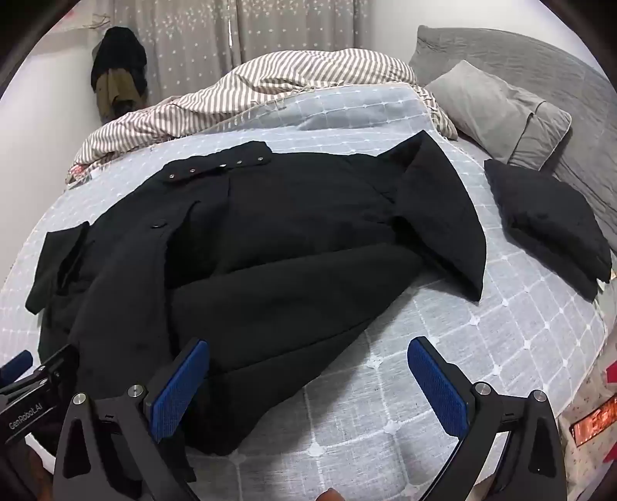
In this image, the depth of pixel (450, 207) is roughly 27.8 cm.
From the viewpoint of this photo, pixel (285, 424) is 17.6 cm away.
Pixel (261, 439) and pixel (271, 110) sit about 81.7 cm from each other.
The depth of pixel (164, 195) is 39.5 cm.
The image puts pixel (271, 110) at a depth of 63.6 cm.
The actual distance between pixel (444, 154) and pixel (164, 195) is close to 50.9 cm.
